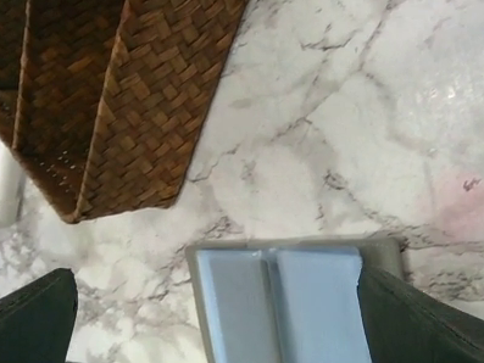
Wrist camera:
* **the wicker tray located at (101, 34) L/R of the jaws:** Left
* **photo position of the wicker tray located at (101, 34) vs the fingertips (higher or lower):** Higher
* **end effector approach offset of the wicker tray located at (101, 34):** 22.8 cm
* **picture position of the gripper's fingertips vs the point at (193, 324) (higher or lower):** Higher
